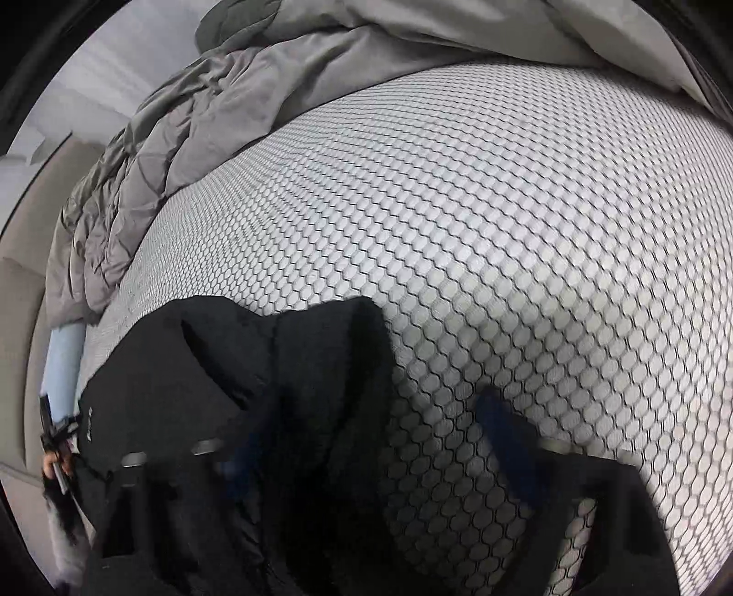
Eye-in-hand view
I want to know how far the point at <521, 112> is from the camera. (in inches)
6.1 inches
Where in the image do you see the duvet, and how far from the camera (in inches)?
<206, 101>, 12.9 inches
